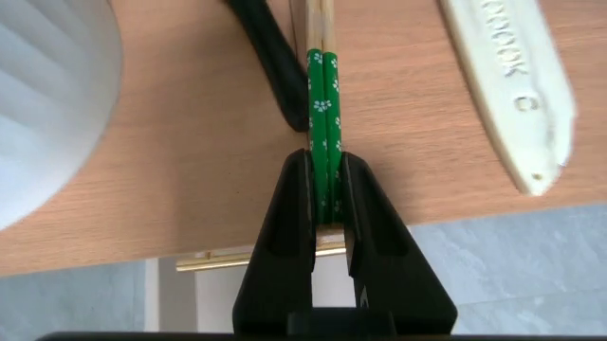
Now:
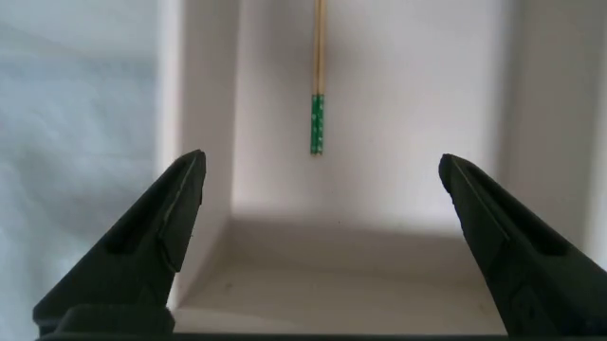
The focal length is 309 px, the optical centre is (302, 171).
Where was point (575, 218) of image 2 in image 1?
out of view
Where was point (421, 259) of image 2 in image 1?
out of view
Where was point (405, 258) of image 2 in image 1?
out of view
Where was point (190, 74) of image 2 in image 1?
out of view
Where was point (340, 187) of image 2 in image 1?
out of view
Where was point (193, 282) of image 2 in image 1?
out of view
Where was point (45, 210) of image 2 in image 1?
out of view
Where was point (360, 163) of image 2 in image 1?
out of view
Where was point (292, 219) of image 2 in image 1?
out of view
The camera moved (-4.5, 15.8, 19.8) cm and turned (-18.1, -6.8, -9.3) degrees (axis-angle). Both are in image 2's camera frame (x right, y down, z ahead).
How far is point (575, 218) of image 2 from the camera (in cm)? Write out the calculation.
Same point in image 1: out of view, so can't triangulate
Depth ≈ 24.8 cm
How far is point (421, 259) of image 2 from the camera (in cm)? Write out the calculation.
Same point in image 1: out of view, so can't triangulate
Depth ≈ 40.4 cm
